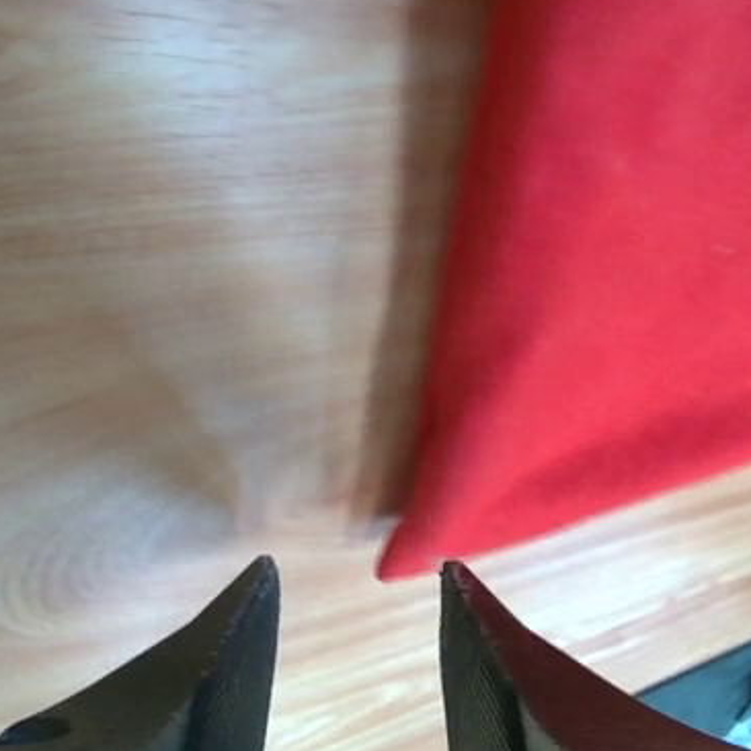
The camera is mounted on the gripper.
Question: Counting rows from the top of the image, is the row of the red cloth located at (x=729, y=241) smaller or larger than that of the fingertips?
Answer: smaller

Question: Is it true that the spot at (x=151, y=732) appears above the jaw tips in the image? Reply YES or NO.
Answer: NO

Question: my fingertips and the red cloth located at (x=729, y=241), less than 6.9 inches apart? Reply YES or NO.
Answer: YES

